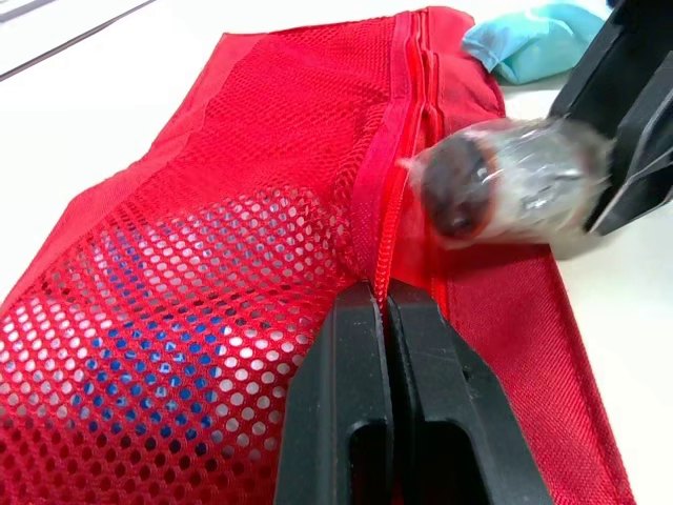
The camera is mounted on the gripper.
The red pouch near <264, 158> is at a depth of 0.16 m.
The point at <189, 424> is at a depth of 0.09 m.
The point at <442, 168> is at a depth of 0.11 m.
The point at <147, 174> is at a depth of 0.16 m.
